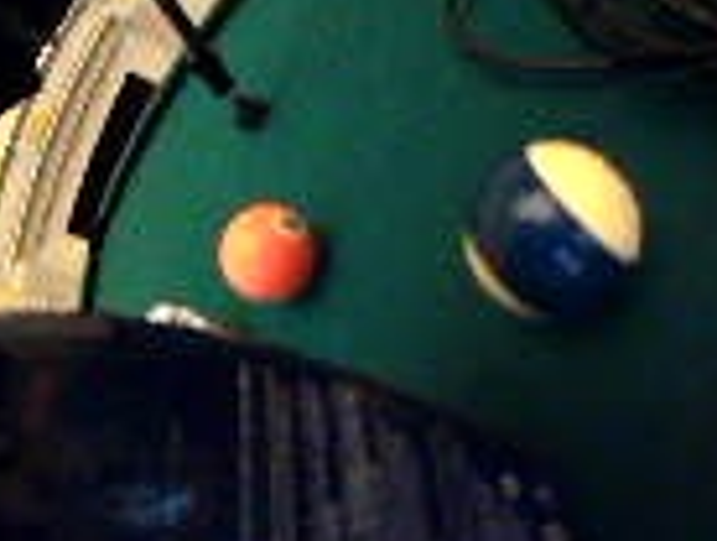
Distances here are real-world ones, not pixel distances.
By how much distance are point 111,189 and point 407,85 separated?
1285 mm

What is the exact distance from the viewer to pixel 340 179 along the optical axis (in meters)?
0.262

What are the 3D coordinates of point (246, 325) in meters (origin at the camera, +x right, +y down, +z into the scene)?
(-0.088, 0.042, 0.301)

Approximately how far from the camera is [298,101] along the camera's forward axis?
0.347 meters

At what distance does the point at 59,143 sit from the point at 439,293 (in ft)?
9.670

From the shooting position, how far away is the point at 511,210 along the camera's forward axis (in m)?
0.105

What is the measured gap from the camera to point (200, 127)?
59.5 centimetres

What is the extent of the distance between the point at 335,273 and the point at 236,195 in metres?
0.200

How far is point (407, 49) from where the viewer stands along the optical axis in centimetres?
25.1

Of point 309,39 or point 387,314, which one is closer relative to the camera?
point 387,314

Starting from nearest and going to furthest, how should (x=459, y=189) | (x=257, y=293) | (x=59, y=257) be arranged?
(x=459, y=189) → (x=257, y=293) → (x=59, y=257)

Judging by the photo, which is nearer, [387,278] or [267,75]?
[387,278]

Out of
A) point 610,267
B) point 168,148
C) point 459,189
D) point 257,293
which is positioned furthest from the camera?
point 168,148

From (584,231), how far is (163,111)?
3.795 feet

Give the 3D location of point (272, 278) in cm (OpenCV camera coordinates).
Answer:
(-4.9, 0.4, 22.4)

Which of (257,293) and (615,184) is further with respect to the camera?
(257,293)

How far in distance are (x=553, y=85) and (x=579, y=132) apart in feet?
0.104

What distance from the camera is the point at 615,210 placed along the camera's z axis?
0.095 metres

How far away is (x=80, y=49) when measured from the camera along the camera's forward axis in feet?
6.764

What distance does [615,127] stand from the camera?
0.138m

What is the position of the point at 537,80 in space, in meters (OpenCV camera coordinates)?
(0.087, -0.094, 0.171)

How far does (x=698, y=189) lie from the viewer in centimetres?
11.0

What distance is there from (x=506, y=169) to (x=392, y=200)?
114 millimetres
